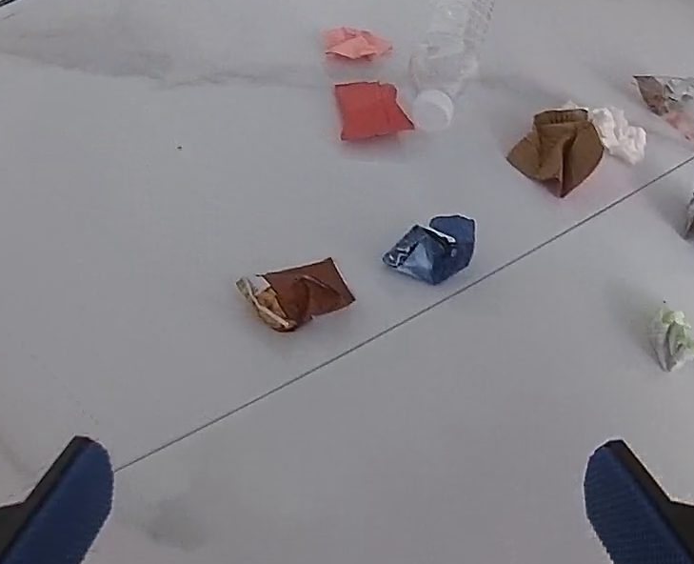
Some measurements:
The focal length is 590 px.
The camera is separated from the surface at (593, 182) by 44.0 centimeters.
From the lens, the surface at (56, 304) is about 34.9 centimeters away.
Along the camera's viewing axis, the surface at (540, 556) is 27.1 centimeters out.
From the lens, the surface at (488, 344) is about 34.7 centimeters away.
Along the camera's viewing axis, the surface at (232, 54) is 52.1 centimeters out.
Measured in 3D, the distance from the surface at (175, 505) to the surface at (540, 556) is 19.3 centimeters.
